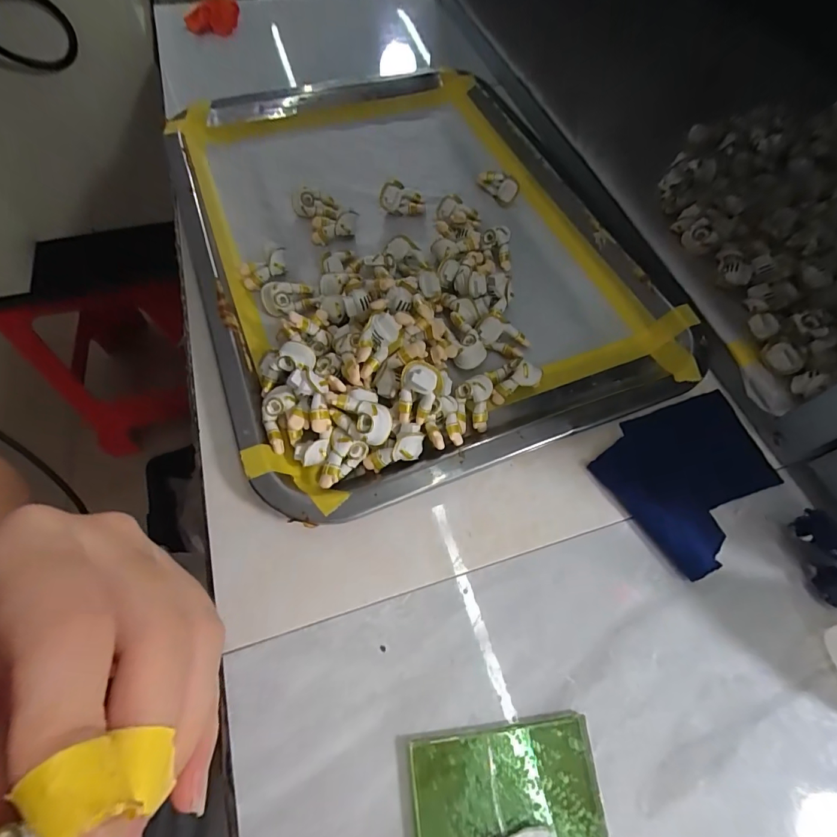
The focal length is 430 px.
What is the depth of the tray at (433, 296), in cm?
27.4
